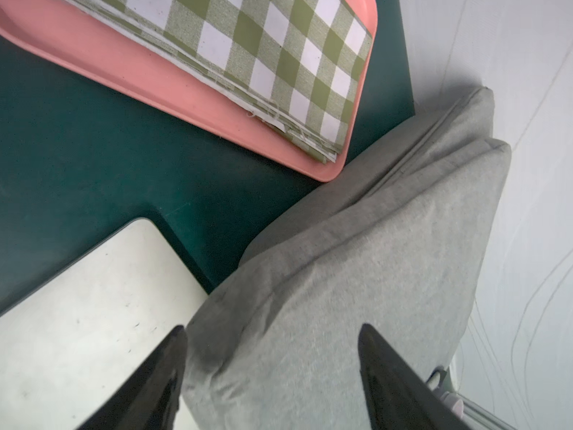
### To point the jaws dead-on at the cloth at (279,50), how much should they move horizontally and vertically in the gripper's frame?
0.006 meters to the right / 0.107 meters up

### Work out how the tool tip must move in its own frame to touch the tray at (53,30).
0.126 meters to the left / 0.109 meters up / 0.106 meters forward

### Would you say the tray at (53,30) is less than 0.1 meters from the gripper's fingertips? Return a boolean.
False

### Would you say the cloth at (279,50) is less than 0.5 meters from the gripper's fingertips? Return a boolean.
True

